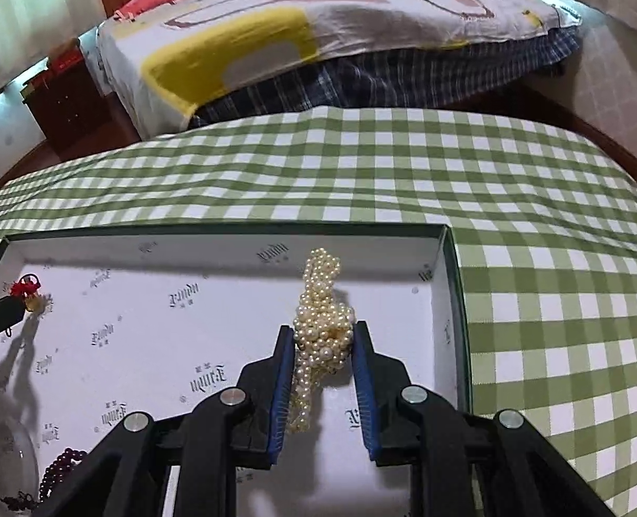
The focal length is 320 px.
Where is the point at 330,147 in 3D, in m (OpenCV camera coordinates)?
(0.010, -0.092, 0.257)

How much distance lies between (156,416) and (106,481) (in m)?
0.09

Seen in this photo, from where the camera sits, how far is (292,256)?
0.485ft

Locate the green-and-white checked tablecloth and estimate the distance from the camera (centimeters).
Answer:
(569, 262), 14.4 centimeters

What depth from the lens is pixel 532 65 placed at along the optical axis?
0.71 metres

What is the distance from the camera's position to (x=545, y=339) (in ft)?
0.42

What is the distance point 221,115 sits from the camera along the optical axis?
35.8 cm

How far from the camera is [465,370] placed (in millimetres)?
94

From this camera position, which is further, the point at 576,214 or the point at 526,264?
the point at 576,214

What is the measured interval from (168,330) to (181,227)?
54 millimetres

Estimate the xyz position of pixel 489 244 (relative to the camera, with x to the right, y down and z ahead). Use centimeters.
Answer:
(9.3, -0.7, 15.7)

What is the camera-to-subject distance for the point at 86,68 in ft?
4.20

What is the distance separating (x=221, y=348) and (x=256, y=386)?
0.07 metres

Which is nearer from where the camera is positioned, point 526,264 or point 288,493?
point 288,493

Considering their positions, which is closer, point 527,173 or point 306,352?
point 306,352

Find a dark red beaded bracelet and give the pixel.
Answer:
(62, 465)

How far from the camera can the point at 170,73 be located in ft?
0.95

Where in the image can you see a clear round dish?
(7,452)

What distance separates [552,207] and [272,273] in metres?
0.21

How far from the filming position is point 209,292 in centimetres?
16.1
